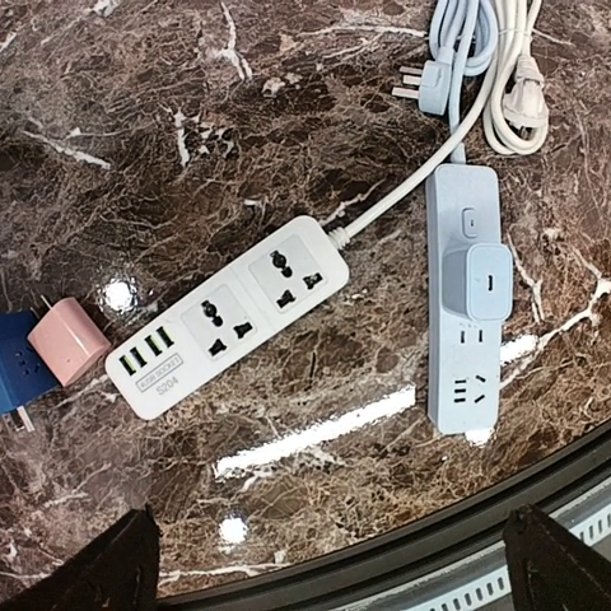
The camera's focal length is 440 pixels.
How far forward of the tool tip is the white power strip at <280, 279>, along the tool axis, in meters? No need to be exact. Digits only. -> 0.17
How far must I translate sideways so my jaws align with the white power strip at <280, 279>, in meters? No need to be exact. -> 0.03 to the left
